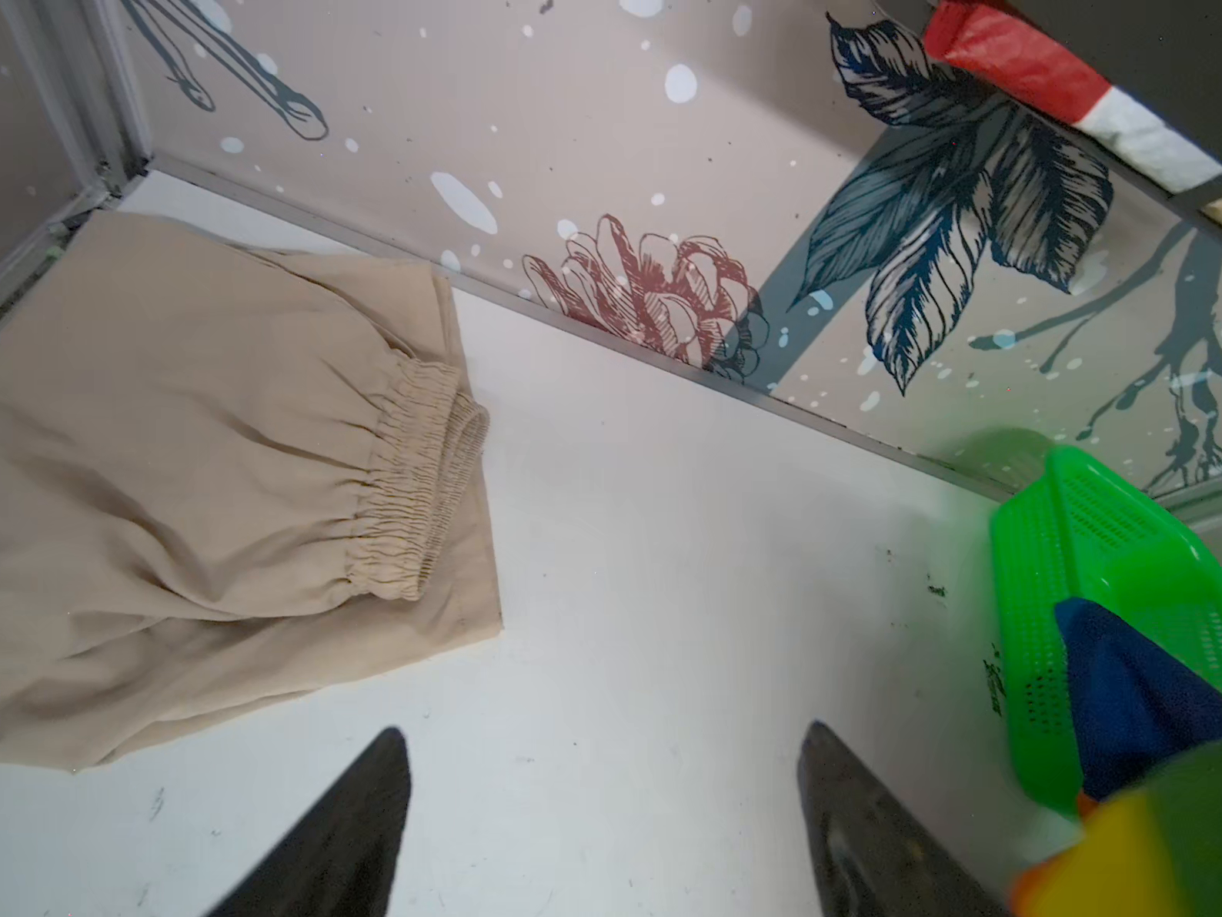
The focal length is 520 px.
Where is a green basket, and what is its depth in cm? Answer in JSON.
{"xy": [1089, 511], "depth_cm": 60.4}
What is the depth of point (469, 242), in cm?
48.1
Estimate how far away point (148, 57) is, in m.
0.380
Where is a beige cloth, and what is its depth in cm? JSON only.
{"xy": [212, 486], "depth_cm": 28.0}
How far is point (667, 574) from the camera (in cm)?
41.8
